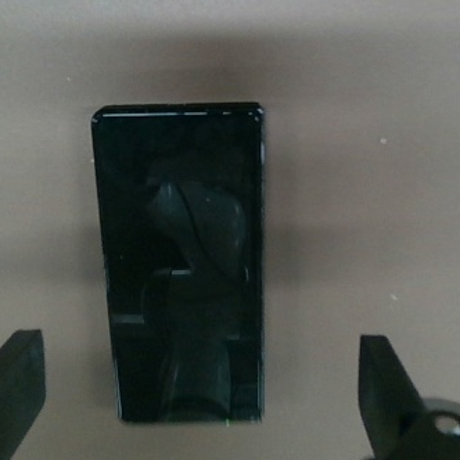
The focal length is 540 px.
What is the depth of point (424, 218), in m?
0.24
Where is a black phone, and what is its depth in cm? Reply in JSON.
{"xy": [178, 166], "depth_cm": 22.0}
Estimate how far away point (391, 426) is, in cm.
11.6
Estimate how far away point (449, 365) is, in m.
0.27
